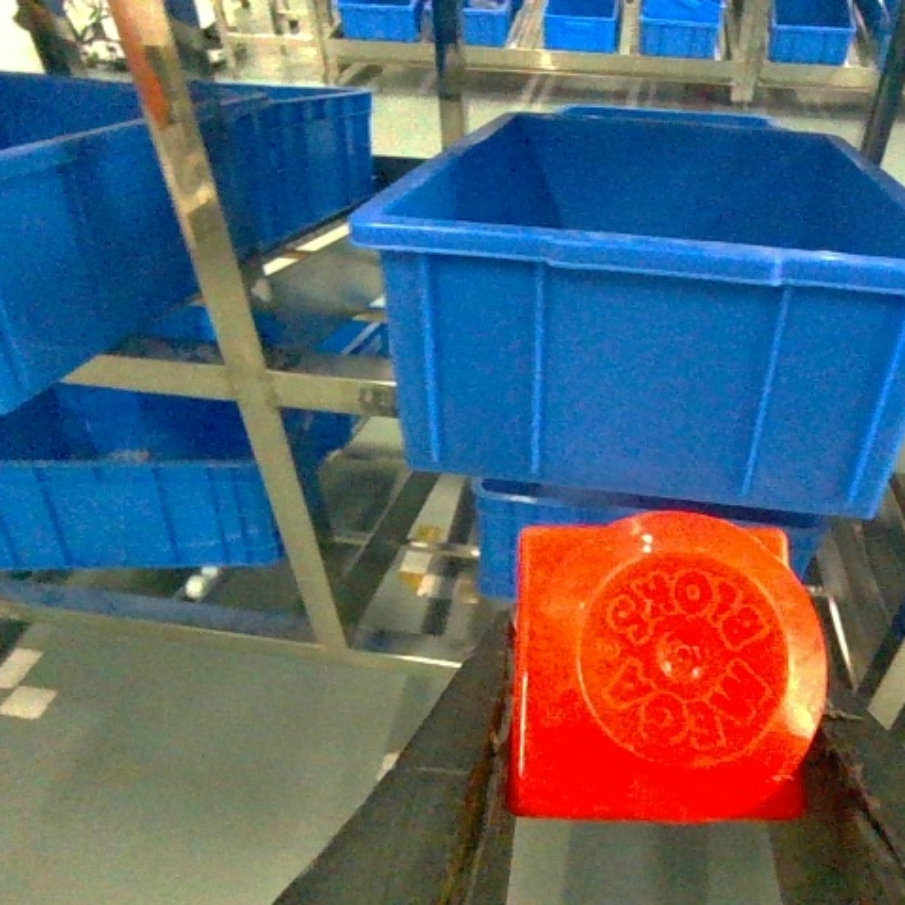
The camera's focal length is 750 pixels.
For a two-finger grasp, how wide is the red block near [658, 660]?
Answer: 3.1 centimetres or so.
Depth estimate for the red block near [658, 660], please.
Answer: Estimated at 7.6 centimetres.
